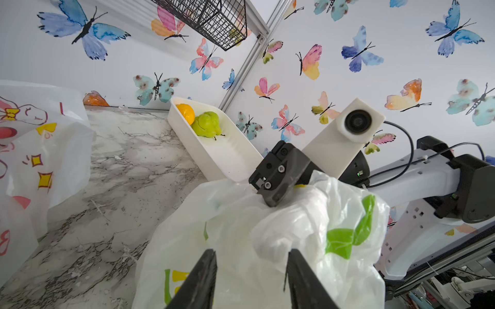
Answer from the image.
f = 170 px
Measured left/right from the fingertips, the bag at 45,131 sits 25.4cm left.
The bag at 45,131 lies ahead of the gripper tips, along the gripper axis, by 14.4cm.
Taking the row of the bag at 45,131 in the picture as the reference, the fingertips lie below it.
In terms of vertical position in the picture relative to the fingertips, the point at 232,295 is further down.
